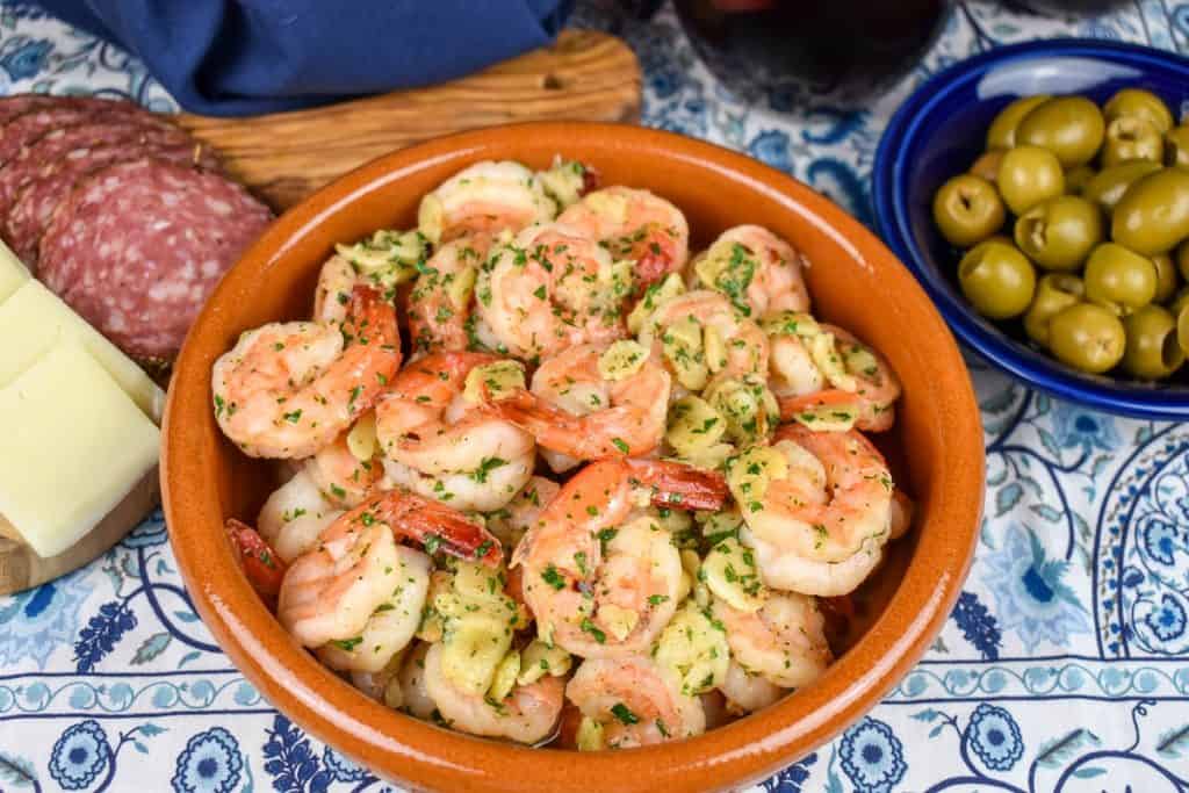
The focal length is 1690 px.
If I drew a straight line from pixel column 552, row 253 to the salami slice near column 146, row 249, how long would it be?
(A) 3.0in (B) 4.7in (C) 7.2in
B
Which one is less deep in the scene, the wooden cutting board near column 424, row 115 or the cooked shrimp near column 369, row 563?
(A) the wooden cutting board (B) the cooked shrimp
B
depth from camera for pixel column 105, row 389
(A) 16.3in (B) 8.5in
A
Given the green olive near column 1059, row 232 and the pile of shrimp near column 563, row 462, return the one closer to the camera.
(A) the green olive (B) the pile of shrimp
B
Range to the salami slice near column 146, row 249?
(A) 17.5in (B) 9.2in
A
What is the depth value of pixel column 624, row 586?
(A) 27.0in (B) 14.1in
B
